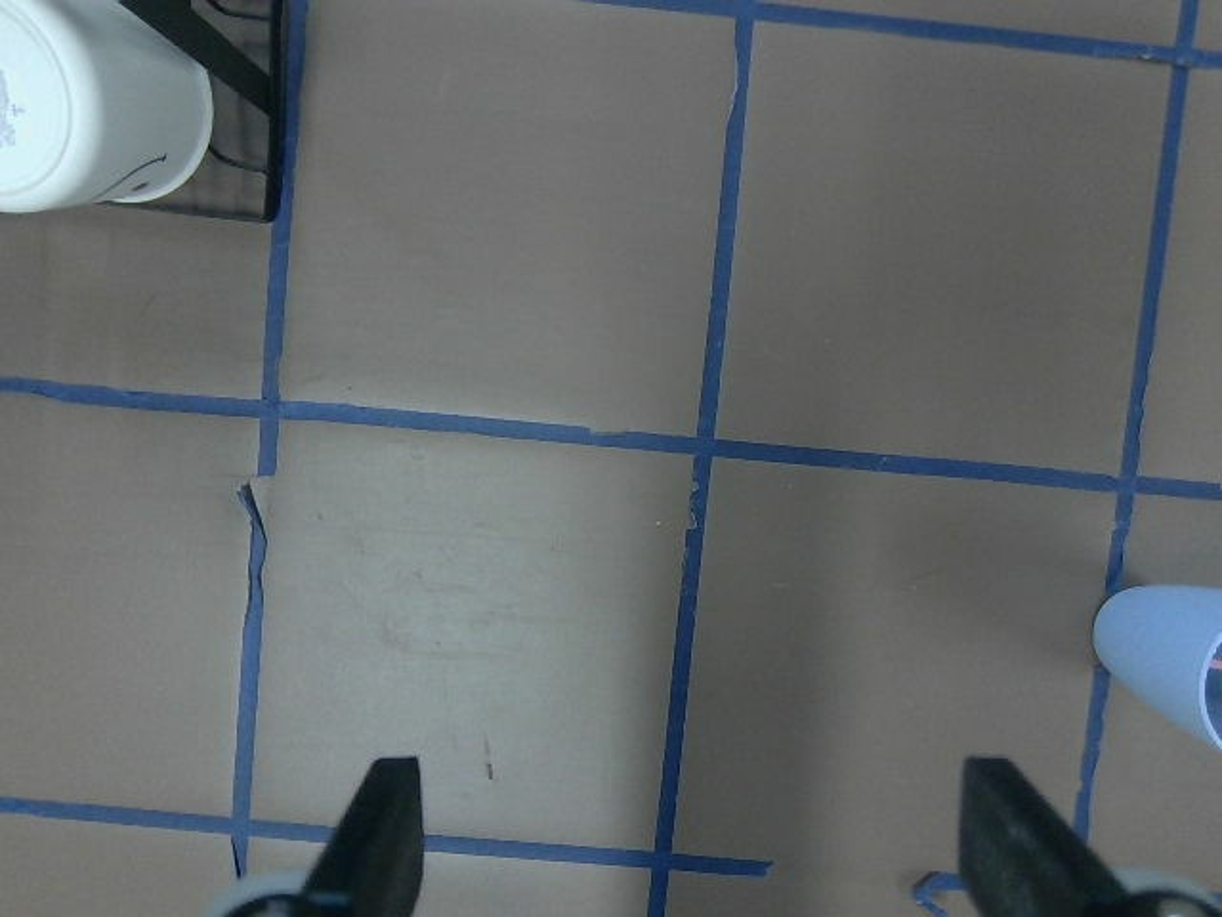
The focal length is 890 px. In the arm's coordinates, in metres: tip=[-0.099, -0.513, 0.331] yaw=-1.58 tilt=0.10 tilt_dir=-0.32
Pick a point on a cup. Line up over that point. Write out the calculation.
Cup: at (104, 104)
Spot straight below the gripper: (626, 554)
Gap right in the image ≈ -0.196 m
Gap up in the image ≈ 0.193 m
Image right, in the arm's axes = (cos(yaw), sin(yaw)) = (cos(-1.58), sin(-1.58)) = (-0.009, -1.000)
Image up, in the arm's axes = (-sin(yaw), cos(yaw)) = (1.000, -0.009)
Move = gap right × image right + gap up × image up = -0.196 × (-0.009, -1.000) + 0.193 × (1.000, -0.009) = (0.195, 0.194) m
New position = tip + move = (-0.099, -0.513) + (0.195, 0.194) = (0.096, -0.319) m
Distance to move = √(0.195² + 0.194²) = 0.275 m
Lined up to begin with (within 0.02 m)? 0.275 ≥ 0.02, so no
